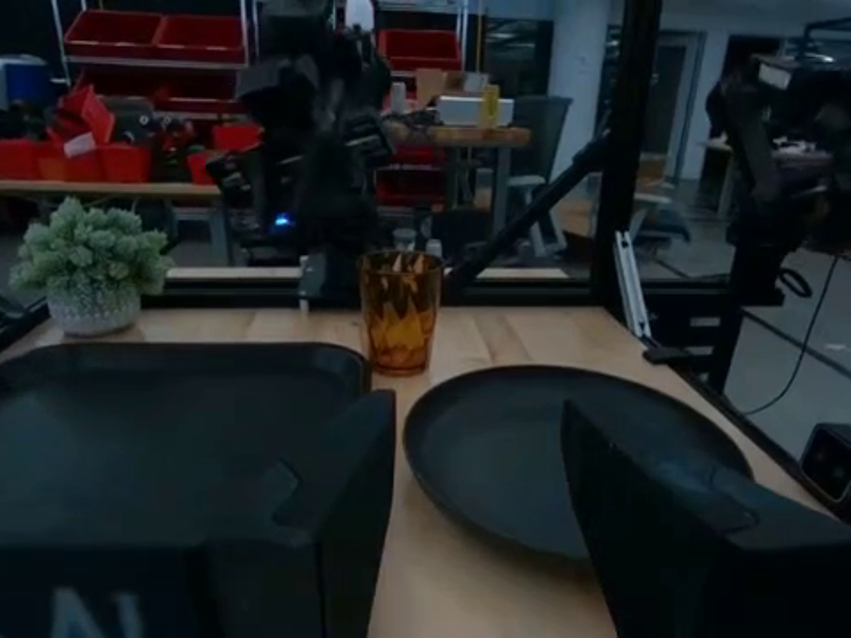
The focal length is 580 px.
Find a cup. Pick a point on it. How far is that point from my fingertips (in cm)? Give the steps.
Where the fingertips would meet: at (490, 424), depth ≈ 11.0 cm
Cup: at (399, 273), depth ≈ 54.5 cm
Forward = object depth - fingertip depth = 54.5 - 11.0 = 43.5 cm
Right of the fingertips ≈ -4.5 cm
Down from the fingertips ≈ -6.7 cm
Total distance = √(forward² + right² + down²) = √(43.5² + (-4.5)² + (-6.7)²) = 44.2 cm
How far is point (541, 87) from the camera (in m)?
4.851
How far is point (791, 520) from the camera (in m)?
0.061
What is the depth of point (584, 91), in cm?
485.0
